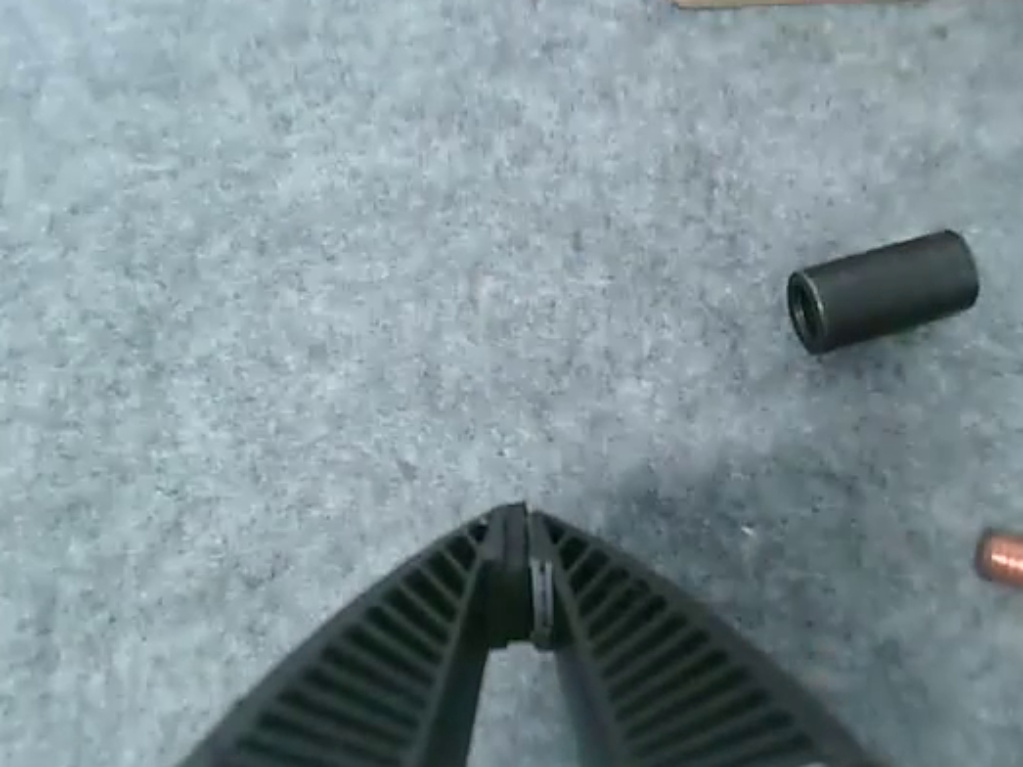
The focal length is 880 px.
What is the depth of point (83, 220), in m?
0.216
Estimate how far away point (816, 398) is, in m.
0.183
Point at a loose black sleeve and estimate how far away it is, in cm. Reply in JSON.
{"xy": [885, 292], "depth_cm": 17.5}
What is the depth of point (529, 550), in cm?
11.6
